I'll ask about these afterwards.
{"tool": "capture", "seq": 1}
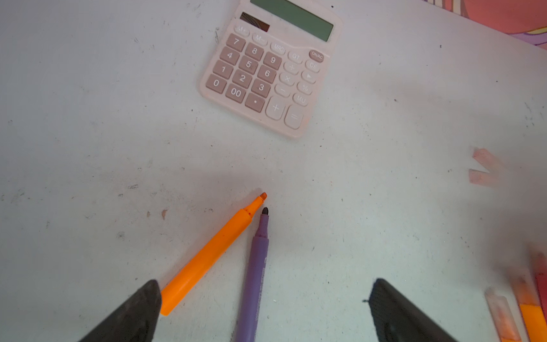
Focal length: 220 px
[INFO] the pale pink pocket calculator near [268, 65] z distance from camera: 232 millimetres
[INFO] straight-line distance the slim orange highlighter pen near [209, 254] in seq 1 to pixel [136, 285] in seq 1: 59 millimetres
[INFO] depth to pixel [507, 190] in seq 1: 297 millimetres
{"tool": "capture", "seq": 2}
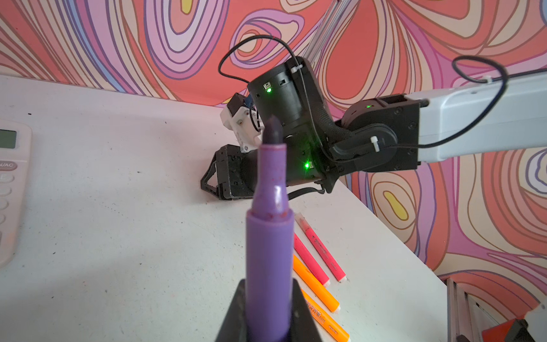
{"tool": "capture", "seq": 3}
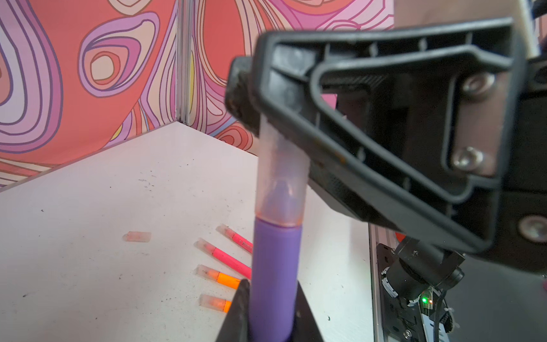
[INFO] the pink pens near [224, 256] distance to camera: 386 millimetres
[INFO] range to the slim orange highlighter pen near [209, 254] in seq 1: 174 millimetres
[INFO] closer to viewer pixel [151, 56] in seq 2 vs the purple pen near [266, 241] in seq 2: the purple pen near [266, 241] in seq 2
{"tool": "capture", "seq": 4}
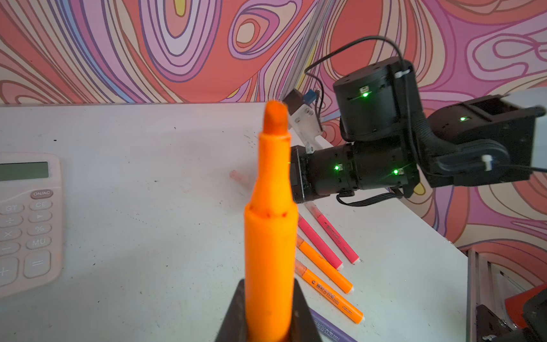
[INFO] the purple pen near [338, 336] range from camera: 277 millimetres
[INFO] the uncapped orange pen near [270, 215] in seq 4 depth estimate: 57 millimetres
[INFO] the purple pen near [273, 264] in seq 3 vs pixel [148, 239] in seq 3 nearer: the purple pen near [273, 264] in seq 3
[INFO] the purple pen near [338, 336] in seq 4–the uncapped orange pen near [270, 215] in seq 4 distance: 300 millimetres
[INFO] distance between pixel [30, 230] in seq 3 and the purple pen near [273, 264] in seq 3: 497 millimetres
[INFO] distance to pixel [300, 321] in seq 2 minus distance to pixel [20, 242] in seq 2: -117 millimetres
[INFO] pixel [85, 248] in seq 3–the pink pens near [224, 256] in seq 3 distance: 230 millimetres
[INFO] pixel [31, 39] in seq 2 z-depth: 334 millimetres
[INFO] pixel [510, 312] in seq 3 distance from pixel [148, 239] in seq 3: 761 millimetres
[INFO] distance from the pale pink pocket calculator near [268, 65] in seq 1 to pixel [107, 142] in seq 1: 172 millimetres
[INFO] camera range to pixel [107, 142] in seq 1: 189 millimetres
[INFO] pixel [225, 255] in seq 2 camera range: 289 millimetres
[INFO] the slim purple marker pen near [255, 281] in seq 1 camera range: 176 millimetres
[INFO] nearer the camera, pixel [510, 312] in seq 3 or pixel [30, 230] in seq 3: pixel [30, 230] in seq 3
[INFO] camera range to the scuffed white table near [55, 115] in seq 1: 184 millimetres
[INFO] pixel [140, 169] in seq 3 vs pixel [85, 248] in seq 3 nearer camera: pixel [85, 248] in seq 3
